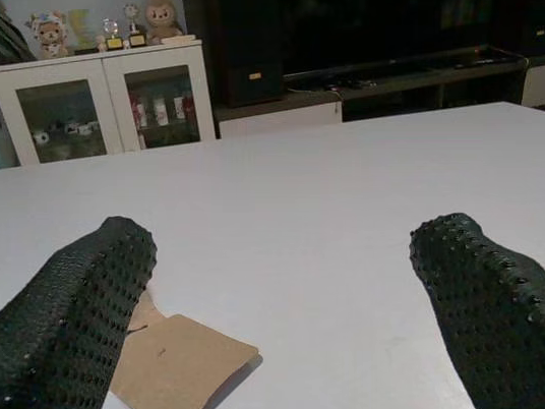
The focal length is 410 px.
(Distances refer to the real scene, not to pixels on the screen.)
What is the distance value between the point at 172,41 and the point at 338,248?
4.144ft

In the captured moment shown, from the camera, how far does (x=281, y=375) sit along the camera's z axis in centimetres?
22.0

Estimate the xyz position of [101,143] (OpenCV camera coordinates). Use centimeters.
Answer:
(-59.8, -21.1, 140.5)

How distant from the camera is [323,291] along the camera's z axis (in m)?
0.283

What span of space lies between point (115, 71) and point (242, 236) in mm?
1172

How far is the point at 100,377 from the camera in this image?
7.8 cm

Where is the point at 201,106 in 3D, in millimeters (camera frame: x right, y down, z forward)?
(-252, -348, 1445)

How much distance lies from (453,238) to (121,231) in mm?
72

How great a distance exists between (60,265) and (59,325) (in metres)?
0.020

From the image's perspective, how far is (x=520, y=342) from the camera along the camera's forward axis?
0.068m

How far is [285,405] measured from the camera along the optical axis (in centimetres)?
20.4

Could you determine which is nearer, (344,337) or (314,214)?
(344,337)

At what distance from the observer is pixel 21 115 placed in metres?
1.290

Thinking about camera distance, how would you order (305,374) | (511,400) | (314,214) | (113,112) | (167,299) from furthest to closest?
(113,112) > (314,214) > (167,299) > (305,374) > (511,400)

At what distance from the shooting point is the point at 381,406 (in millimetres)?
198

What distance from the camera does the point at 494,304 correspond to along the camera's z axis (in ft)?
0.245

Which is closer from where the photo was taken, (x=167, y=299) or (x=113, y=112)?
(x=167, y=299)

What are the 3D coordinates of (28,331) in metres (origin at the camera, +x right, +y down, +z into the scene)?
(-0.036, 0.019, 0.059)

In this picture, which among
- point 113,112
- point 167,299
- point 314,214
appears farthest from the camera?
point 113,112

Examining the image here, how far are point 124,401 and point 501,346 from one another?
200 mm

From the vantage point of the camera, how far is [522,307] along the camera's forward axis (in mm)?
68
